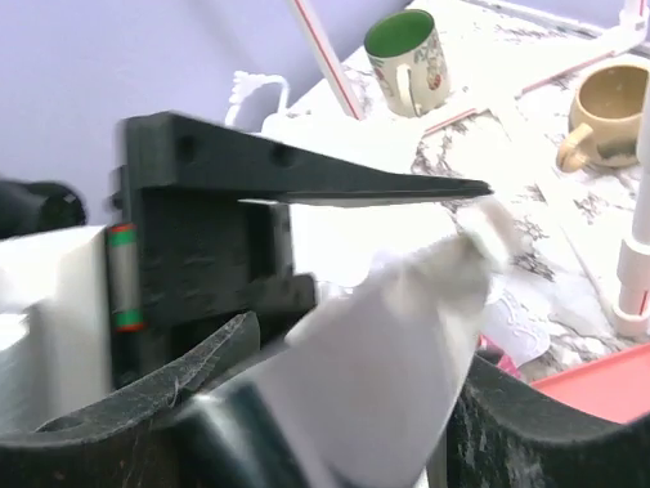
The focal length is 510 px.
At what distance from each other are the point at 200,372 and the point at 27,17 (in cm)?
73.3

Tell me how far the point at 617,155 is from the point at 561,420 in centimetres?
55.8

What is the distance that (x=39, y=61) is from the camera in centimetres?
69.6

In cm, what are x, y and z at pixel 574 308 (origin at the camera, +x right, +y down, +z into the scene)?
(26.1, 6.7, 51.0)

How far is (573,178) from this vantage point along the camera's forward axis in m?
0.590

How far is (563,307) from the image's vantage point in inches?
20.30

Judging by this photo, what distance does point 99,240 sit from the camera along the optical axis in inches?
5.91

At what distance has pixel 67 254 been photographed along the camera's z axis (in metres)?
0.140

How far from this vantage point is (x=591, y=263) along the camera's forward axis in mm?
503

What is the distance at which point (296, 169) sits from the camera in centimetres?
16.6

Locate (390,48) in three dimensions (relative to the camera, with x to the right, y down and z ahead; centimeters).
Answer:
(9.6, -28.6, 73.8)

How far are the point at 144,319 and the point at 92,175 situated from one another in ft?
2.468

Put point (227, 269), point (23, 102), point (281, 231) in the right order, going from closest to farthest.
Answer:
point (227, 269) < point (281, 231) < point (23, 102)

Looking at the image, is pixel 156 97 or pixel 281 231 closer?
pixel 281 231

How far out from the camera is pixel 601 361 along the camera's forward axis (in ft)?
1.517

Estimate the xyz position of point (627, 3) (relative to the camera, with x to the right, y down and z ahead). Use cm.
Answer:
(38.2, -30.4, 61.7)

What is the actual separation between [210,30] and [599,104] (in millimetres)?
570

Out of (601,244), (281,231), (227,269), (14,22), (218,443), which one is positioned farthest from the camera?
(14,22)

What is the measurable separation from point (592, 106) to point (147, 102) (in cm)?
63.3

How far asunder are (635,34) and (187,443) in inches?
29.93

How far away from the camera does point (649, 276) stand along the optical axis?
36.3cm

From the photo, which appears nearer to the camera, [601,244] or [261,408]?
[261,408]

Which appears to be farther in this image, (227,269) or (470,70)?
(470,70)
